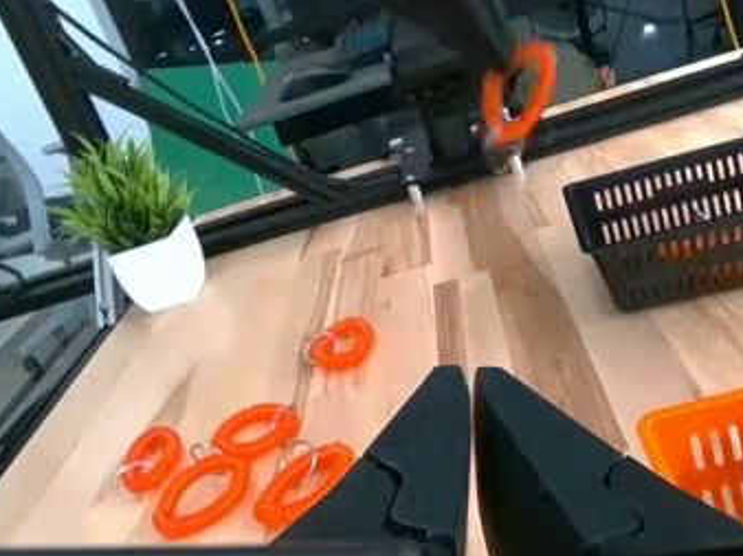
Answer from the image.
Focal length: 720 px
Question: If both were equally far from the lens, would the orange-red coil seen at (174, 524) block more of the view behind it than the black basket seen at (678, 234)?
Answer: No.

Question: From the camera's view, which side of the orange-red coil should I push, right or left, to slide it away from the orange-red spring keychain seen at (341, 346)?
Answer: Right.

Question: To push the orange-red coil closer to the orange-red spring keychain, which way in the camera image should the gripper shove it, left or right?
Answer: Right.

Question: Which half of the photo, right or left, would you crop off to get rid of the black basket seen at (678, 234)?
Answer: Right.

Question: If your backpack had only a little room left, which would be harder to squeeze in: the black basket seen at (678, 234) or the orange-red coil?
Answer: The black basket.

